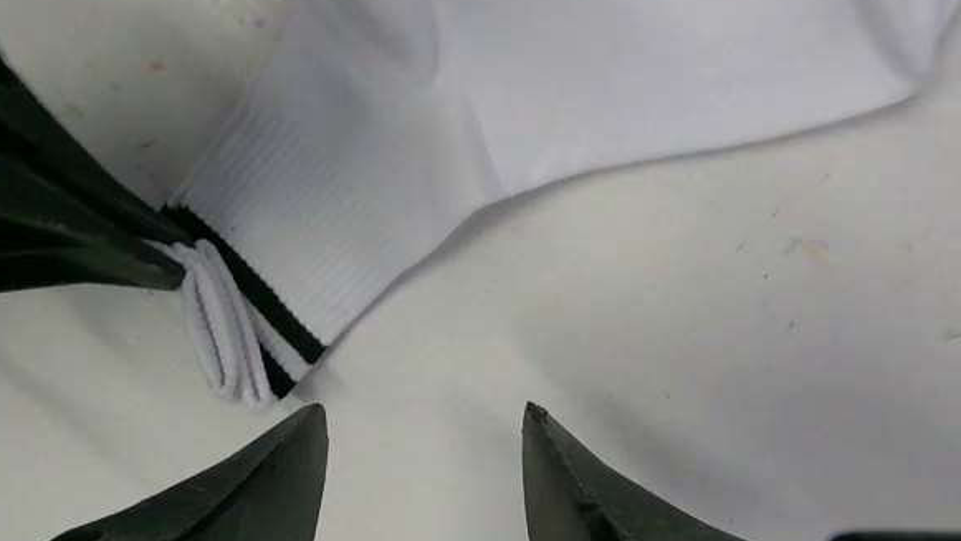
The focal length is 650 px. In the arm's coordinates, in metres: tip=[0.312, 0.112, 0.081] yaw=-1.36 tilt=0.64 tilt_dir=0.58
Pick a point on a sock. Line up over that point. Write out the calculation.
Sock: at (440, 81)
Spot straight below the gripper: (488, 338)
Offset right in the picture ~ -0.015 m
Offset up in the picture ~ 0.081 m
Picture right, in the arm's axes = (cos(yaw), sin(yaw)) = (cos(-1.36), sin(-1.36)) = (0.209, -0.978)
Picture up, in the arm's axes = (-sin(yaw), cos(yaw)) = (0.978, 0.209)
Move = offset right * picture right + offset up * picture up = -0.015 * (0.209, -0.978) + 0.081 * (0.978, 0.209) = (0.076, 0.032) m
Target = tip + move = (0.312, 0.112) + (0.076, 0.032) = (0.388, 0.144) m
Distance to move = sqrt(0.076**2 + 0.032**2) = 0.082 m
Already lined up (within 0.02 m)? 0.082 >= 0.02, so no
